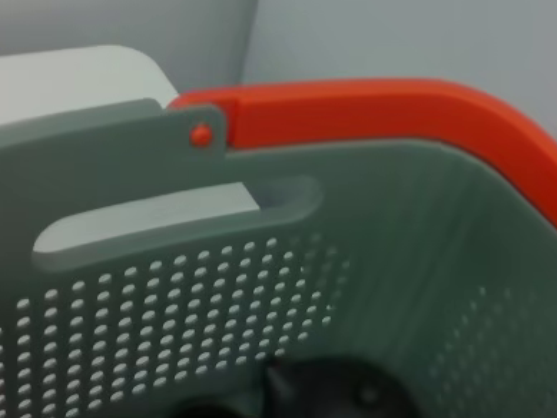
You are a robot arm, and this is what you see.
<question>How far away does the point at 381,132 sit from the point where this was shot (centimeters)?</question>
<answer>35.5 cm</answer>
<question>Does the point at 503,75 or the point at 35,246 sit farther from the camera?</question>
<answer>The point at 503,75</answer>
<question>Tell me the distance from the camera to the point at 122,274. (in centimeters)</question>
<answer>34.9 cm</answer>
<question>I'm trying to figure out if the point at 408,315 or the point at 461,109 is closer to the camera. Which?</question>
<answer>The point at 461,109</answer>
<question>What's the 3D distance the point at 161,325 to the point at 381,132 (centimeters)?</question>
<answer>12.5 cm</answer>
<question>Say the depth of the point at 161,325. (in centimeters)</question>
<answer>37.7 cm</answer>
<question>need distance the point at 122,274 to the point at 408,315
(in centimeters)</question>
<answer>14.6 cm</answer>
